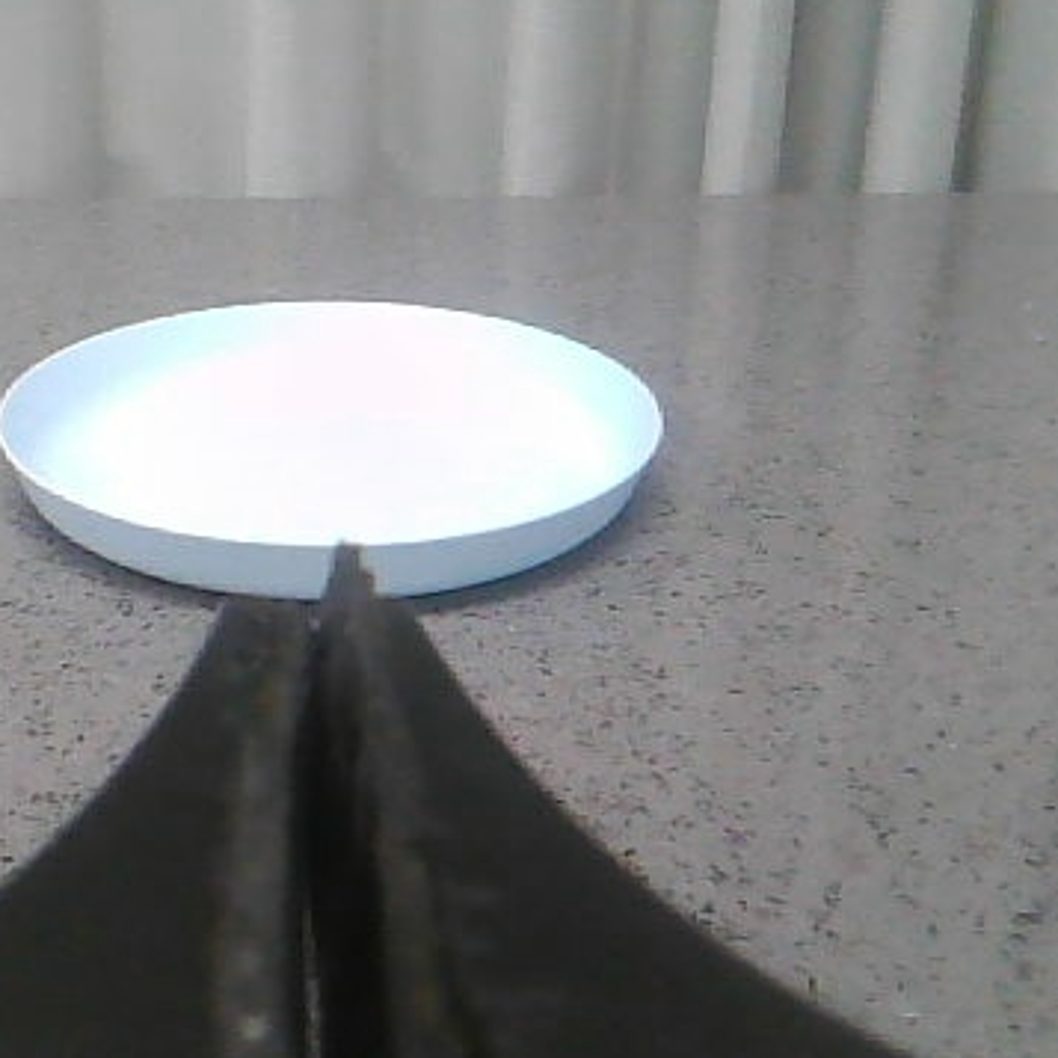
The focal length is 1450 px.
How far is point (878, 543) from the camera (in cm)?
36.9
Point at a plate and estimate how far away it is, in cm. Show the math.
Position in the image: (211, 448)
Endpoints: (4, 450), (653, 450)
Apparent span = 653 − 4 = 649 px
True span ≈ 17.3 cm
Depth = focal length × true span / apparent span = 1450 × 17.3 / 649 = 38.7 cm
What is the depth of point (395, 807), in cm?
8.5
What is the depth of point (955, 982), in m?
0.227
